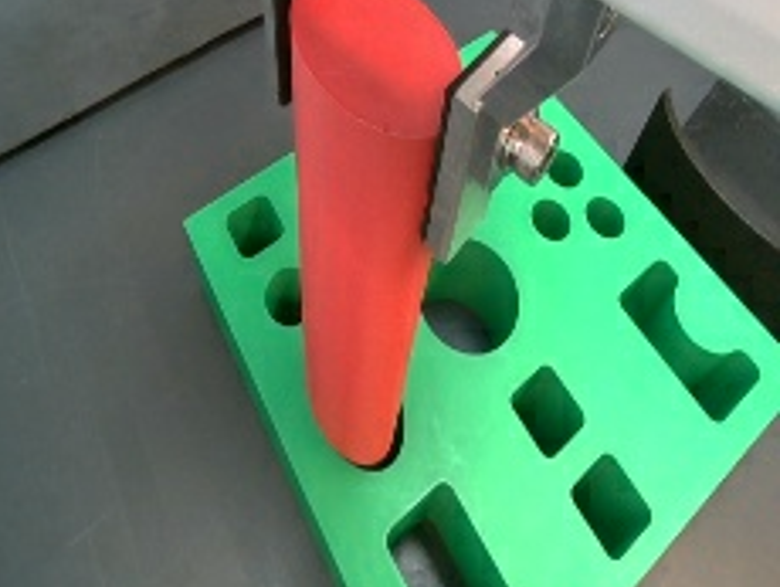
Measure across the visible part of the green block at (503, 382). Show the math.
Physical size ≈ 23.3 cm
Edges: (297, 474), (725, 285)
Apparent size = √((725 - 297)² + (474 - 285)²) = 468 px
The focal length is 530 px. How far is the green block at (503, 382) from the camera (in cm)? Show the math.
Depth = focal length · physical size / apparent size = 530 · 23.3 / 468 = 26.4 cm
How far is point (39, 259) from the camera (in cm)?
33.6
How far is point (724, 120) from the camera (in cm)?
36.4
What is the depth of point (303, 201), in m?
0.15
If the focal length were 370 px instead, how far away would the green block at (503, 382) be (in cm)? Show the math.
Depth = focal length · physical size / apparent size = 370 · 23.3 / 468 = 18.4 cm
